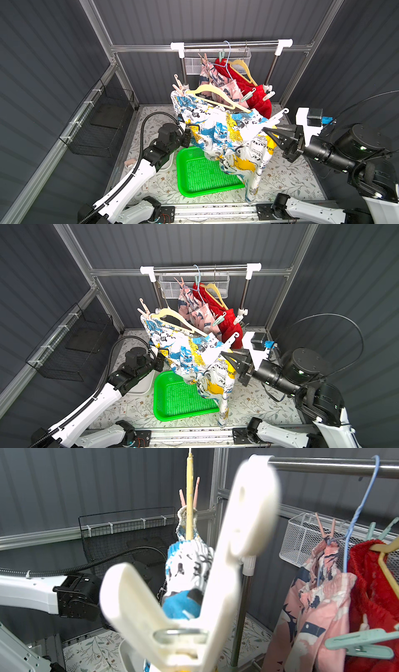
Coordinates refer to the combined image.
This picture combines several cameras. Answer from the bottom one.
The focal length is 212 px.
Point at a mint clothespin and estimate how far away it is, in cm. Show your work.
Position in the image: (366, 639)
Edge pixels: (367, 629), (372, 658)
Span in pixels = √((372 - 367)² + (658 - 629)²) = 29 px
Actual span ≈ 3.0 cm
Depth = focal length · actual span / span in pixels = 212 · 3.0 / 29 = 21.9 cm
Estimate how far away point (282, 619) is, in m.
0.572
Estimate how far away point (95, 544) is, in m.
0.760
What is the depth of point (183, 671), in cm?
6.7
